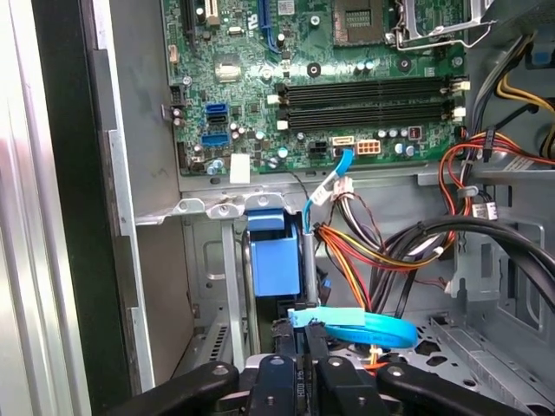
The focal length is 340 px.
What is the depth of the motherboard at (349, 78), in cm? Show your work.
Actual span ≈ 24.5 cm
Edges: (170, 88), (463, 73)
Span in the image = √((463 − 170)² + (88 − 73)²) = 293 px
Distance = focal length × actual span ÷ span in the image = 340 × 24.5 ÷ 293 = 28.4 cm
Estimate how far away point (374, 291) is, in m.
0.26
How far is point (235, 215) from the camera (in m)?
0.16
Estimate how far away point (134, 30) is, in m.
0.23
